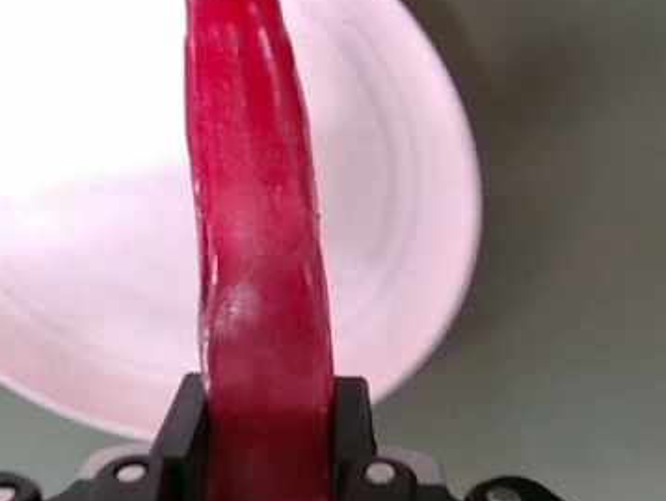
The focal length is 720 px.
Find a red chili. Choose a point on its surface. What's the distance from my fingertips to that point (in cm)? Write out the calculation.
Where the fingertips would meet: at (273, 417), depth ≈ 16.4 cm
Red chili: at (265, 302), depth ≈ 13.1 cm
Forward = object depth - fingertip depth = 13.1 - 16.4 = -3.3 cm
Right of the fingertips ≈ 0.1 cm
Down from the fingertips ≈ -3.3 cm
Total distance = √(forward² + right² + down²) = √((-3.3)² + 0.1² + (-3.3)²) = 4.7 cm
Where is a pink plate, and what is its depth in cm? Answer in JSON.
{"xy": [4, 97], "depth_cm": 22.6}
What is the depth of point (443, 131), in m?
0.198
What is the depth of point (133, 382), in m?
0.265
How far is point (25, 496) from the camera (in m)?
0.108
